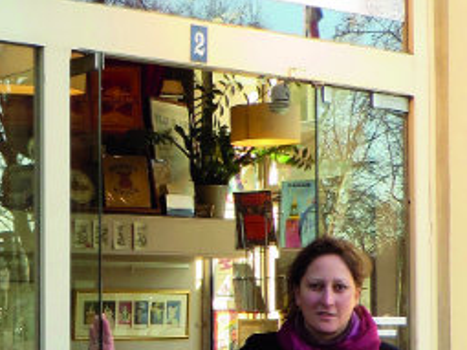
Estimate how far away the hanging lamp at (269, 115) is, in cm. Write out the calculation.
Edge pixels: (229, 115), (300, 114)
True size ≈ 27.2 cm
Size in pixels = √((300 - 229)² + (115 - 114)²) = 71 px
Focal length ≈ 1440 px
Distance = focal length · true size / size in pixels = 1440 · 27.2 / 71 = 551.7 cm
